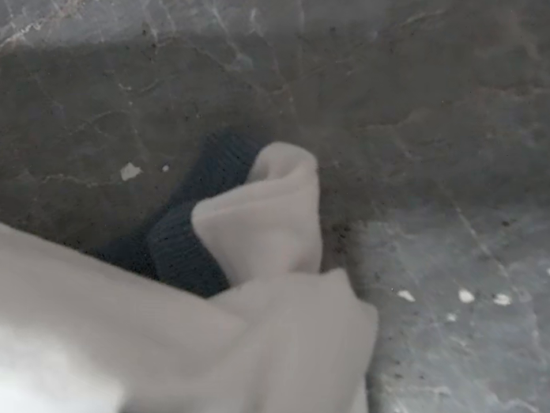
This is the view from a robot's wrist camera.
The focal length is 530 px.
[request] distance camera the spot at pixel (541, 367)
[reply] Approx. 5.3in
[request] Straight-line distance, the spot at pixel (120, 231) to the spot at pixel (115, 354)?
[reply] Approx. 2.1in
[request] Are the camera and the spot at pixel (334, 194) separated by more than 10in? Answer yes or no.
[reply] No
